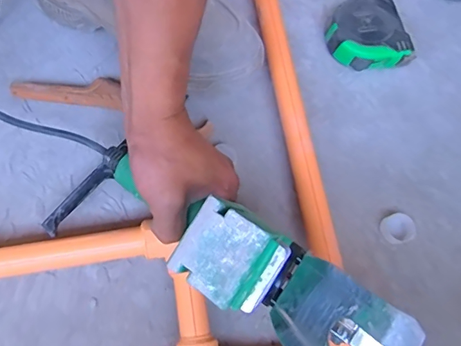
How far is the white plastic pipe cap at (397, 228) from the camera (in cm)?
43.2
